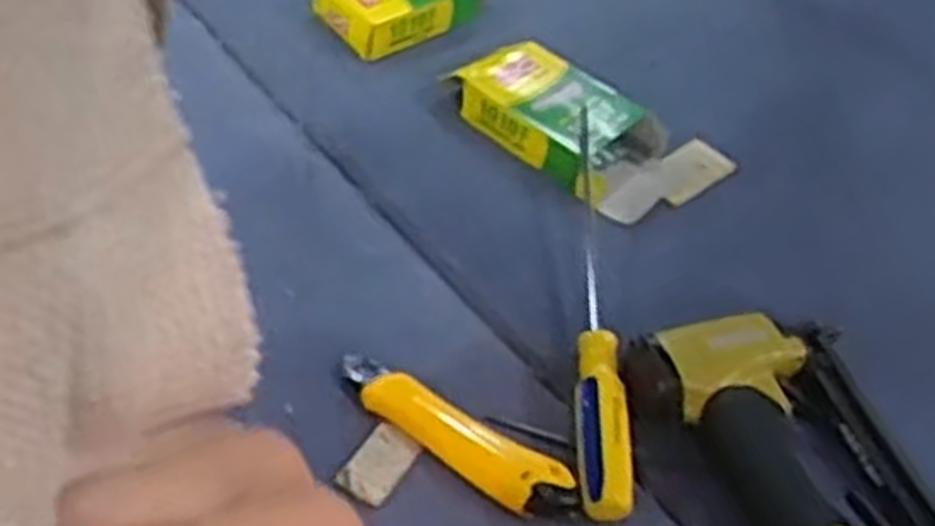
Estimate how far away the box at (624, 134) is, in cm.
84.2
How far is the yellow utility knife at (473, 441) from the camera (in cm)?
67.3
